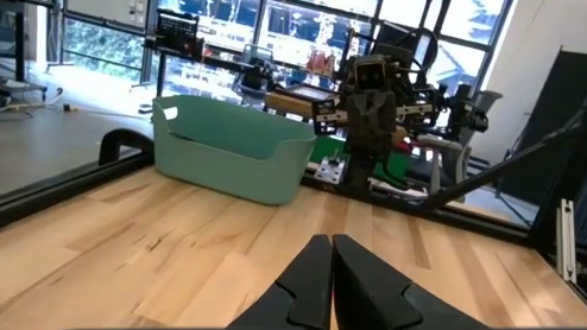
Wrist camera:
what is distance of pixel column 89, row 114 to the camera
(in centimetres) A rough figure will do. About 404cm
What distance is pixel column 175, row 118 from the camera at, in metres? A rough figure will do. About 0.72m
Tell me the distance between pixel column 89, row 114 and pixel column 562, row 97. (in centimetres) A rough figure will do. About 495cm
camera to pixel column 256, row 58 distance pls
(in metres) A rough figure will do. About 4.75m
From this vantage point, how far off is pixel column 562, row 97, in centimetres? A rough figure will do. About 402cm
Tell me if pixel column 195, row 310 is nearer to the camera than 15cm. No
